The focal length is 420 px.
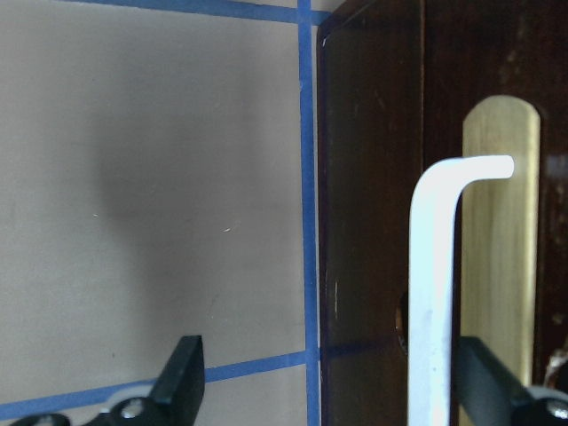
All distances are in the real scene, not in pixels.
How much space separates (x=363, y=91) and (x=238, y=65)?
0.09 metres

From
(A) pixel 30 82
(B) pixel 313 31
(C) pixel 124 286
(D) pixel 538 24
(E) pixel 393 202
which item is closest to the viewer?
(D) pixel 538 24

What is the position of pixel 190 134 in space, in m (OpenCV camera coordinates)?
(-0.064, -0.049, 0.264)

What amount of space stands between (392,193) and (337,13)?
12.5cm

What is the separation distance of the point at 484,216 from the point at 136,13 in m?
0.22

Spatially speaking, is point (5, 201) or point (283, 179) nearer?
point (5, 201)

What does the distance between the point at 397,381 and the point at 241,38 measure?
0.23m

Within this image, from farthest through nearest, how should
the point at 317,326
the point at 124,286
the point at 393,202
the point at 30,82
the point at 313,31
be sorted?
the point at 317,326
the point at 313,31
the point at 124,286
the point at 30,82
the point at 393,202

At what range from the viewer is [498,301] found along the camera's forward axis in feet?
0.47

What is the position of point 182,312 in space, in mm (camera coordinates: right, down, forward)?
(-72, 66, 273)

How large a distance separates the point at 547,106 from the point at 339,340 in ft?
0.65

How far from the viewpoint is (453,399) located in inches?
6.31

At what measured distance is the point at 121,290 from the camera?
0.849 ft

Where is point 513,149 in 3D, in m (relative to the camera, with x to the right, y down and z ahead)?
(0.074, -0.021, 0.137)

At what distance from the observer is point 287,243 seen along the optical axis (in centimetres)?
29.4

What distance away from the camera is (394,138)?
0.21 metres

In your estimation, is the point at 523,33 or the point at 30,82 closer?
the point at 523,33

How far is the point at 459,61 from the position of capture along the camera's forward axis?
164 millimetres

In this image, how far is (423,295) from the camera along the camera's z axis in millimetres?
139

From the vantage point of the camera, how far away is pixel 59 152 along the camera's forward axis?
240mm

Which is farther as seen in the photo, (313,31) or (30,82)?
(313,31)

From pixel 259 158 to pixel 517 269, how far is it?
18.2 centimetres

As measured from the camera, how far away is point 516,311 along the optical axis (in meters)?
0.14
